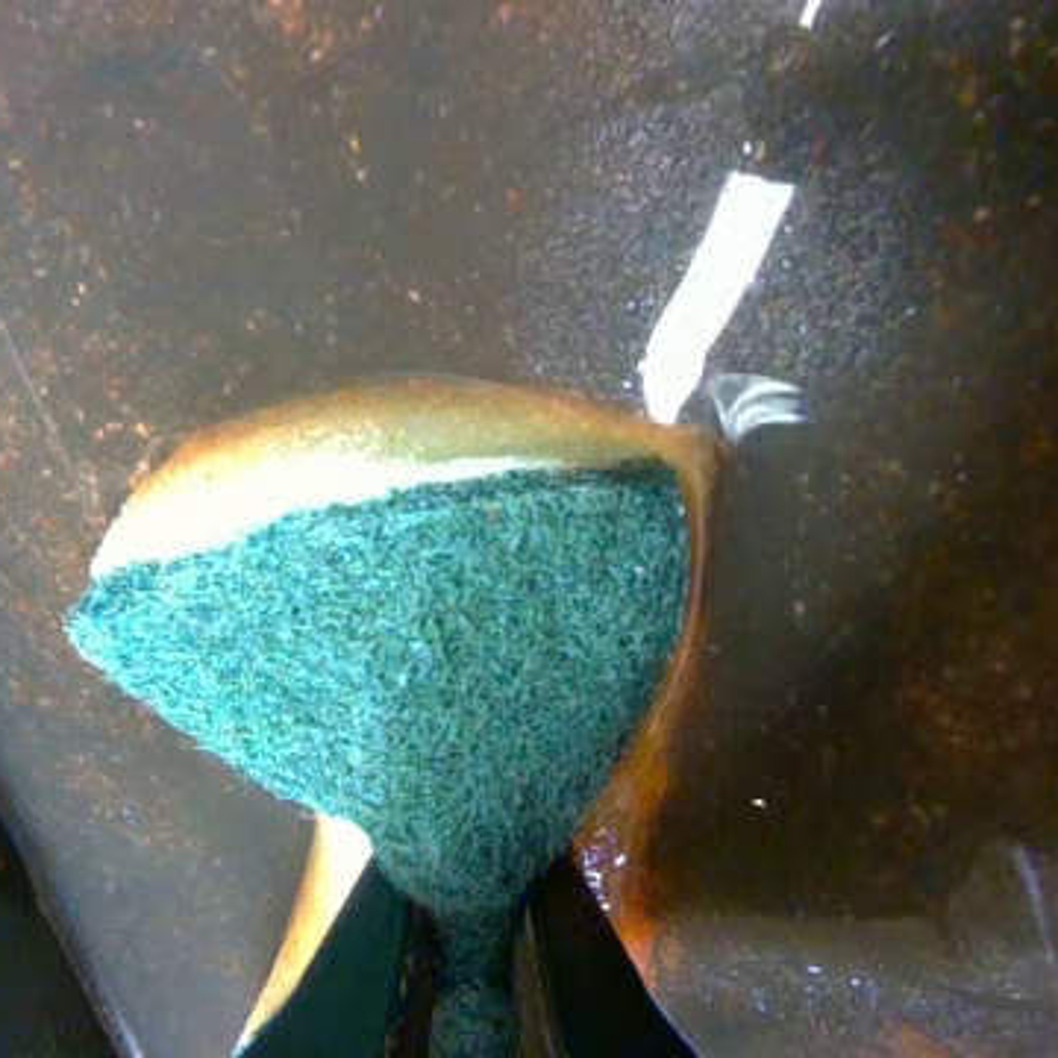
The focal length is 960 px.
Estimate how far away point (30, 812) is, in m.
0.127
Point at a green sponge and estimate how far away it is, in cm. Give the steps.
Location: (404, 650)
Edges: (311, 807), (678, 485)
Size in pixels = √((678 − 311)² + (807 − 485)²) = 488 px
True size ≈ 3.9 cm
Distance from the camera = focal length × true size ÷ size in pixels = 960 × 3.9 ÷ 488 = 7.7 cm
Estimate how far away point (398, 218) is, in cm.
7.7
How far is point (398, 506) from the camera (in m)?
0.072
